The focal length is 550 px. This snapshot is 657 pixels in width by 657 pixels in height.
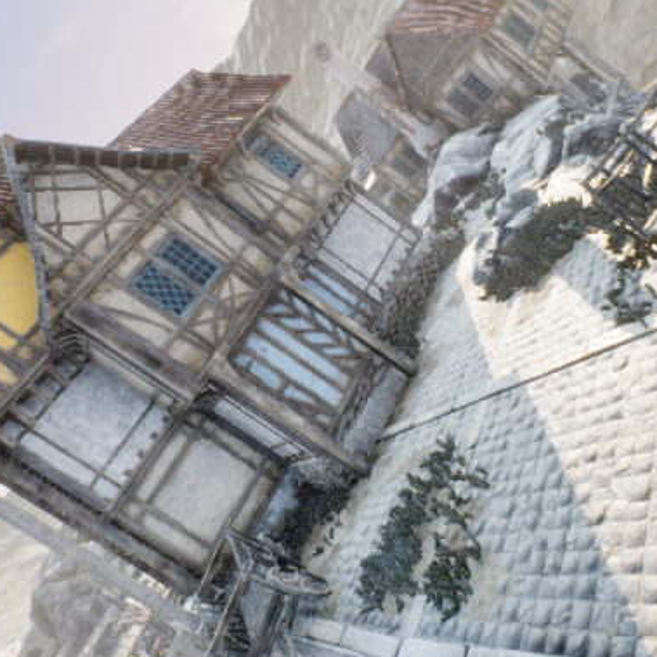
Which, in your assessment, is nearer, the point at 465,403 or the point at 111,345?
the point at 465,403

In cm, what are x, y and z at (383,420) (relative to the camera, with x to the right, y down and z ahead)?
(130, 204, 1307)

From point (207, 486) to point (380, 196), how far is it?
21.0 m

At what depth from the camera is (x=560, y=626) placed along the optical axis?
218 inches

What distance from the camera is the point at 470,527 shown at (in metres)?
7.76

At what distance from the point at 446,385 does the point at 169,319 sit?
589 centimetres

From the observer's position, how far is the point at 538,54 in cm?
1992

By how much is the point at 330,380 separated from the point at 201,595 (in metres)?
4.96

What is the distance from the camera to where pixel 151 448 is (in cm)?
1305

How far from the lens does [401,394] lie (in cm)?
1328

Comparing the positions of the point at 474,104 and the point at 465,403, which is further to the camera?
the point at 474,104

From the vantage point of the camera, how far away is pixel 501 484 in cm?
769

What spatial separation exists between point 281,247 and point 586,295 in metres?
7.10

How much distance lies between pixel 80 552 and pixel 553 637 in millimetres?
9874

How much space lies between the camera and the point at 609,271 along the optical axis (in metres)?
8.36

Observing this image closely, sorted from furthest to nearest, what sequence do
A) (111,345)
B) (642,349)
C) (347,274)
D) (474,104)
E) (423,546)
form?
(474,104), (347,274), (111,345), (423,546), (642,349)

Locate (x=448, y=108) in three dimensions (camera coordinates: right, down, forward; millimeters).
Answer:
(4895, -9066, 21758)

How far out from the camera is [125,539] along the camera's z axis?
40.9 feet

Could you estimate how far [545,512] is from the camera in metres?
6.63

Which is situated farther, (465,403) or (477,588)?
(465,403)

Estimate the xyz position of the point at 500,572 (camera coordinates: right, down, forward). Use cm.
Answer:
(201, 280, 673)

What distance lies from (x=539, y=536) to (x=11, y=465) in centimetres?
1061

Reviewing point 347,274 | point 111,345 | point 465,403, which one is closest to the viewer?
point 465,403
